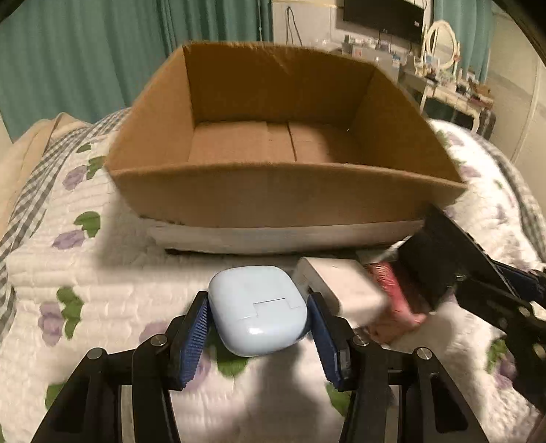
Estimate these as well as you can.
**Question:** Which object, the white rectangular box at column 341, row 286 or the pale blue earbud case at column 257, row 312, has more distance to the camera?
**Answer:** The white rectangular box

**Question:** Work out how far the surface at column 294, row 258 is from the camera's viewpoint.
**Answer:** 162 mm

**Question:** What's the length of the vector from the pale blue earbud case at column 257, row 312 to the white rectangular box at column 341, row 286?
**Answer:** 51 mm

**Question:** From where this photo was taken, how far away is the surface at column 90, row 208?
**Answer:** 187 mm

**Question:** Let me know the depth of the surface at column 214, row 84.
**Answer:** 211 mm

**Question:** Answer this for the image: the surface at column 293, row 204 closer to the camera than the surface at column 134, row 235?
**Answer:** Yep

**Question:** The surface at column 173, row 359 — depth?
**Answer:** 61 mm

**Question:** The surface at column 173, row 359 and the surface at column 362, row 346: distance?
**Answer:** 69 mm

